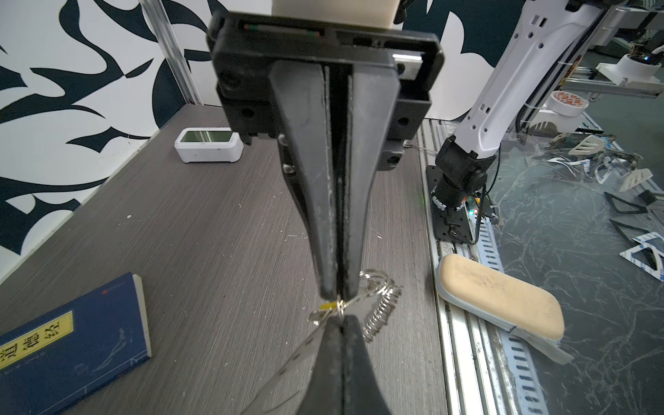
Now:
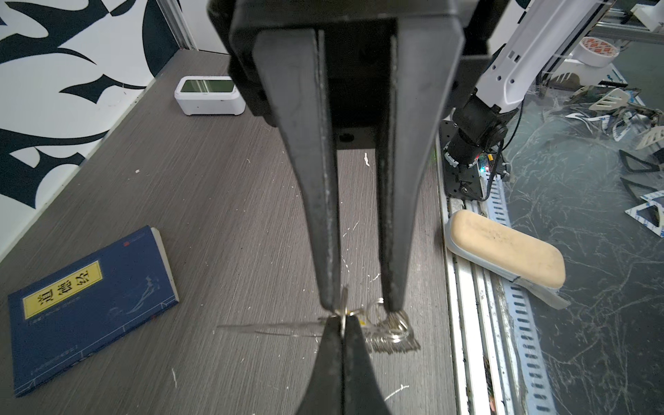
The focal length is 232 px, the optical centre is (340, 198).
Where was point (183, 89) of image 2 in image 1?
[183, 139]
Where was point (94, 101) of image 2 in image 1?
[98, 150]
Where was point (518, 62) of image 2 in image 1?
[489, 114]
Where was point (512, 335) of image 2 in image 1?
[515, 397]
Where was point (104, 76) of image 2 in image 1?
[111, 128]
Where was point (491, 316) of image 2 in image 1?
[490, 373]
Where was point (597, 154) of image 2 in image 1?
[583, 196]
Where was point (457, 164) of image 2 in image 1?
[444, 207]
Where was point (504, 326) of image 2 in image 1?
[505, 385]
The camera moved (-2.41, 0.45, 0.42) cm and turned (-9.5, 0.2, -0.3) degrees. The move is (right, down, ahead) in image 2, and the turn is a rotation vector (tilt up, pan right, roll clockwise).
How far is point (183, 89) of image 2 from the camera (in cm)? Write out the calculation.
Same point in image 1: (183, 139)
Lens distortion: small, but non-square pixels can throw off triangulation
Depth ≈ 50.9 cm
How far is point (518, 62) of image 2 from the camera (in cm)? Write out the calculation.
Same point in image 1: (489, 114)
Lens distortion: small, but non-square pixels can throw off triangulation
Depth ≈ 31.8 cm
